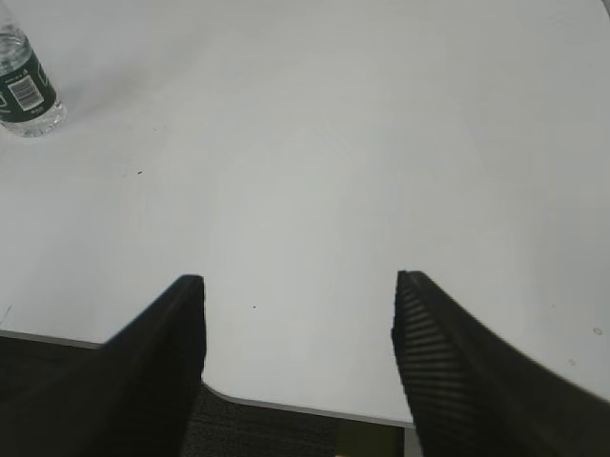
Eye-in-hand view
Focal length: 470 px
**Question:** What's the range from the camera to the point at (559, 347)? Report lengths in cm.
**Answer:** It's roughly 35.3cm from the lens.

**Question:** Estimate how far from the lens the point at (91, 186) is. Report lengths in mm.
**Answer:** Somewhere near 431mm.

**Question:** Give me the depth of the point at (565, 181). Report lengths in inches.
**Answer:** The camera is 17.7in from the point at (565, 181).

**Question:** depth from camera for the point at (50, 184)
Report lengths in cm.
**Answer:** About 43.1cm from the camera.

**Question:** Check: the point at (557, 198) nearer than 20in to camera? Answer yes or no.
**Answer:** Yes.

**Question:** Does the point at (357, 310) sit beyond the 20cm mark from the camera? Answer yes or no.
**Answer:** Yes.

